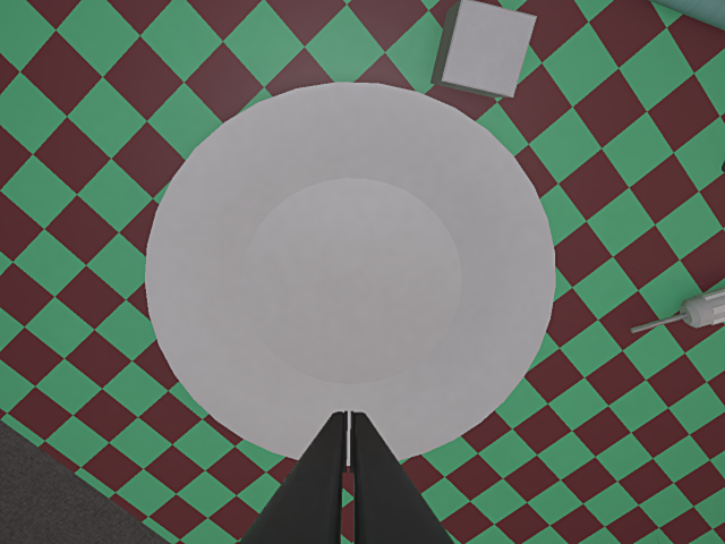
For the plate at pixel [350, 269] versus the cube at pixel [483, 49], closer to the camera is the cube.
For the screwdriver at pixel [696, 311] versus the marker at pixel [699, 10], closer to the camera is the marker.
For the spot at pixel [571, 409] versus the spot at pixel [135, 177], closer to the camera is the spot at pixel [135, 177].
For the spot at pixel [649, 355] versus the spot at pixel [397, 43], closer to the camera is the spot at pixel [397, 43].
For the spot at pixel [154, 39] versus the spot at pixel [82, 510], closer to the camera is the spot at pixel [154, 39].
